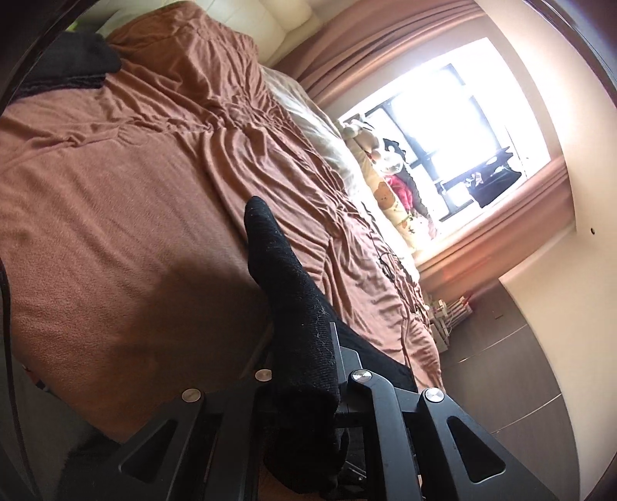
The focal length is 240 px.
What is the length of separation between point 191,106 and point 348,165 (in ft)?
2.662

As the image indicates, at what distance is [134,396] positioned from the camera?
12.7 cm

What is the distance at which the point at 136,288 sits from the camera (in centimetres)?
17.6

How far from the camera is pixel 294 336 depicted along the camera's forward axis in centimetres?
9.4

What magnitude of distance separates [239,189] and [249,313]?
0.783 ft

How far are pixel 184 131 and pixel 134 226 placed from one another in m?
0.261

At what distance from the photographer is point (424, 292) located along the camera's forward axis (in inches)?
73.39

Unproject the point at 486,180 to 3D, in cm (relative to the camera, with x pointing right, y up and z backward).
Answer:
(160.7, 77.5, -161.4)

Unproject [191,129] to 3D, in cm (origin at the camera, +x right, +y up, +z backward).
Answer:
(-23.1, 26.7, -36.7)

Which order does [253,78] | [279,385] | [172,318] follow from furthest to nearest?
[253,78] > [172,318] > [279,385]

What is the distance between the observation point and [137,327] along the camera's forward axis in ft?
0.525

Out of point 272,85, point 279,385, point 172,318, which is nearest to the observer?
point 279,385

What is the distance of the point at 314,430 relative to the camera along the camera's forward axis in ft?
0.236

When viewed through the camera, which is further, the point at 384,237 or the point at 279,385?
the point at 384,237

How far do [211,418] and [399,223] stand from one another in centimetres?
187.6

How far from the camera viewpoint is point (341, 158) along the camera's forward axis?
3.316 feet

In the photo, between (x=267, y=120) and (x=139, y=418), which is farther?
(x=267, y=120)

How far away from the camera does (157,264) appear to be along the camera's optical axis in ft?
0.686

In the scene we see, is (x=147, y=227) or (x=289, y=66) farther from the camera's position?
(x=289, y=66)

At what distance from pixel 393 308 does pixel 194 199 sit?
2.079 ft

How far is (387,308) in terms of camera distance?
0.674m

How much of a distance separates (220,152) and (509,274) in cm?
255.1

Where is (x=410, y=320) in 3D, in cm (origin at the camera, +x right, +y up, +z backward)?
(35.9, -19.1, -77.4)
